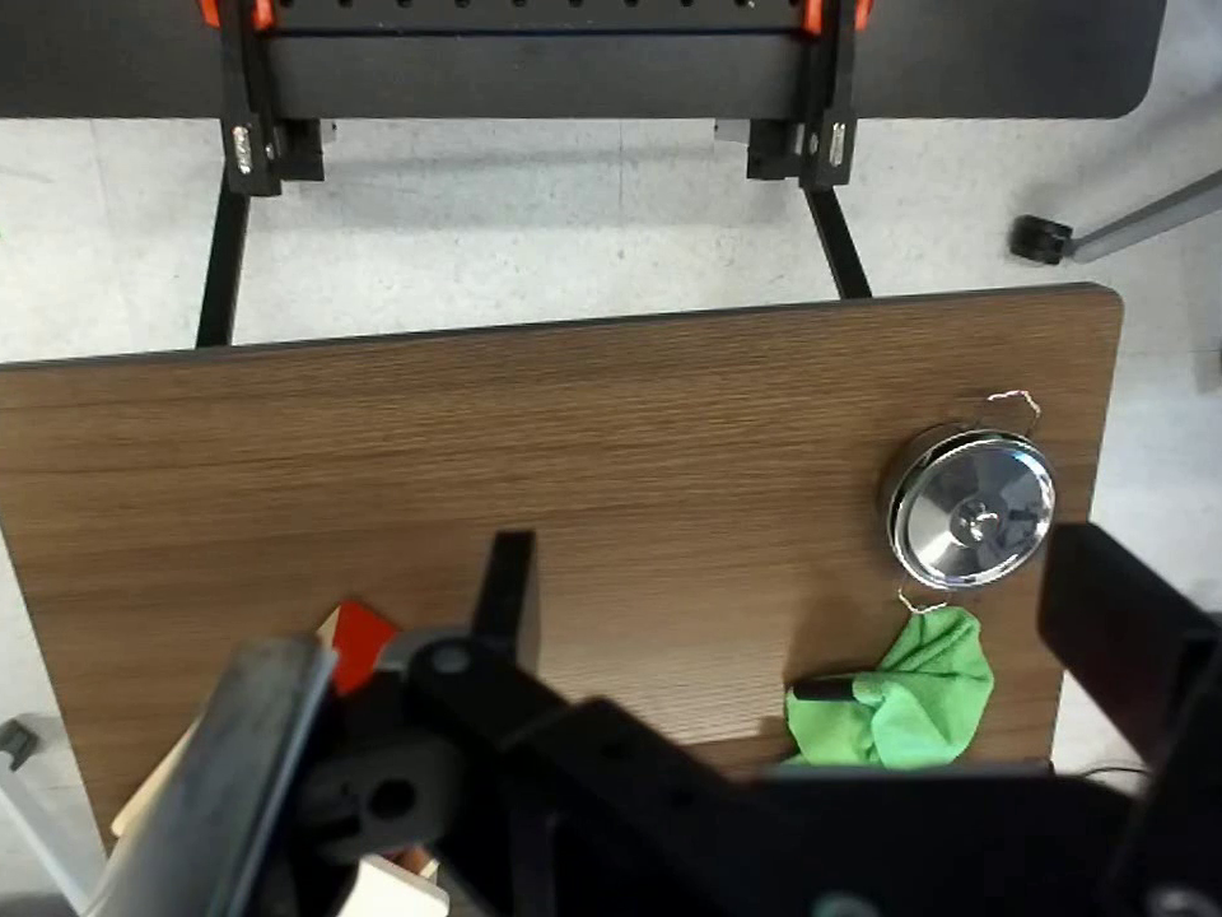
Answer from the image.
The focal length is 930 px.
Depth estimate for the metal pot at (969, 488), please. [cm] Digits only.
53.5

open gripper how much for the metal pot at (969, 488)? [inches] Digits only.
3.9

